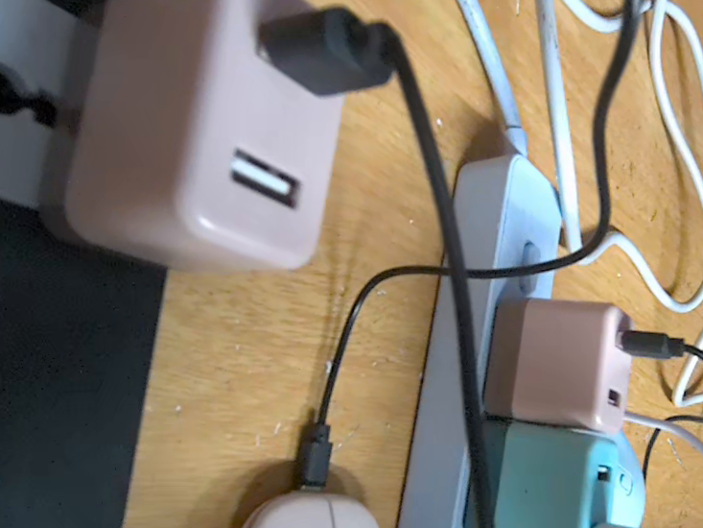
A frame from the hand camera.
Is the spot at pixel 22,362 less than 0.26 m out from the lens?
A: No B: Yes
B
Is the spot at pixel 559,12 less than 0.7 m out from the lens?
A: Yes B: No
A
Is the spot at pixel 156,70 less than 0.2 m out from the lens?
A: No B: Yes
B
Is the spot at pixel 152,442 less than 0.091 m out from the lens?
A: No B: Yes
A
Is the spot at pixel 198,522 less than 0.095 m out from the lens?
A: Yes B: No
B
